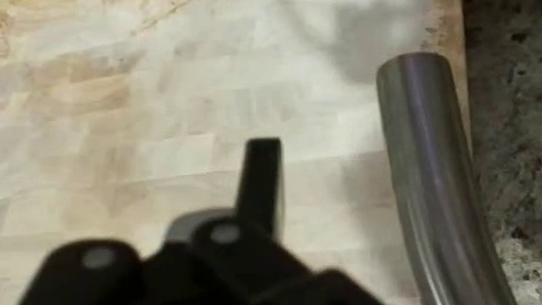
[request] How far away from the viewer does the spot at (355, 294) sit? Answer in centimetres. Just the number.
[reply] 10
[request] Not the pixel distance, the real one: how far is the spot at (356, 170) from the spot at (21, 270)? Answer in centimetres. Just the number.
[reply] 21
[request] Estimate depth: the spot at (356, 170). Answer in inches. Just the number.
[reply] 15
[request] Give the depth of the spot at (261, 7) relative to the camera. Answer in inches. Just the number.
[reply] 18
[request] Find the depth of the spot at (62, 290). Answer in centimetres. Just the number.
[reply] 11
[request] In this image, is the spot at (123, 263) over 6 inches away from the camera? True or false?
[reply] false
